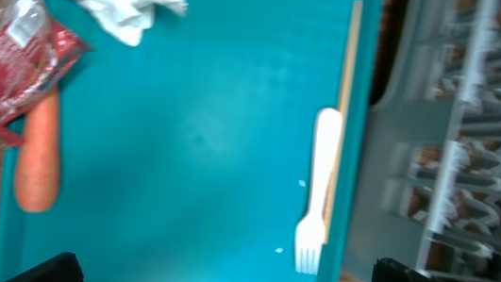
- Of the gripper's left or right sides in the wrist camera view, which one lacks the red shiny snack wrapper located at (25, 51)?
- Right.
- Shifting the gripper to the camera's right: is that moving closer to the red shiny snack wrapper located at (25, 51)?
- No.
